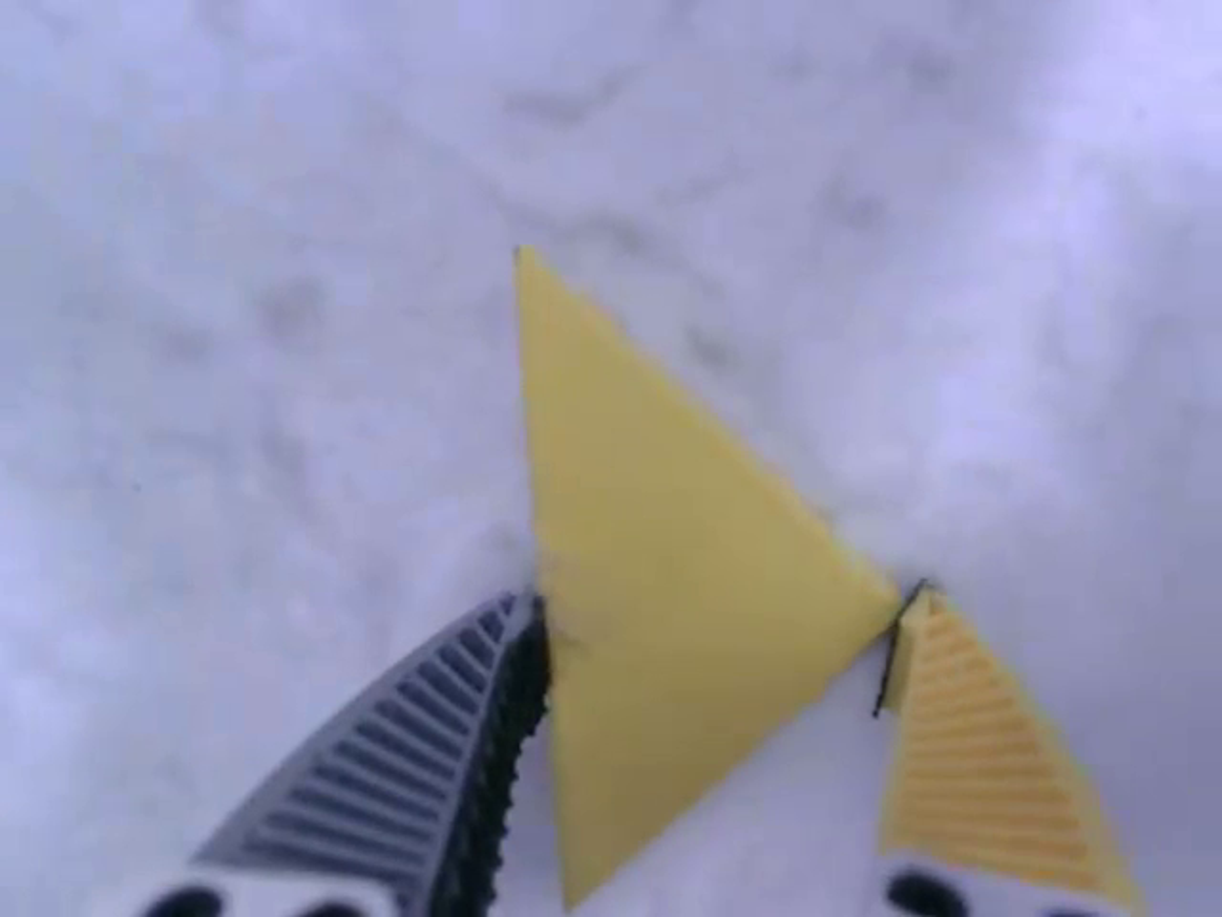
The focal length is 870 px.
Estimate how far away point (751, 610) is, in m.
0.118
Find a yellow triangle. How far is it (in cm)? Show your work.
Position in the image: (711, 606)
Edges: (539, 578), (851, 554)
Span in the image = √((851 − 539)² + (578 − 554)²) = 313 px
Physical span ≈ 4.2 cm
Distance = focal length × physical span ÷ span in the image = 870 × 4.2 ÷ 313 = 11.7 cm
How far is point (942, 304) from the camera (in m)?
0.107
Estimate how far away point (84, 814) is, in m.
0.145
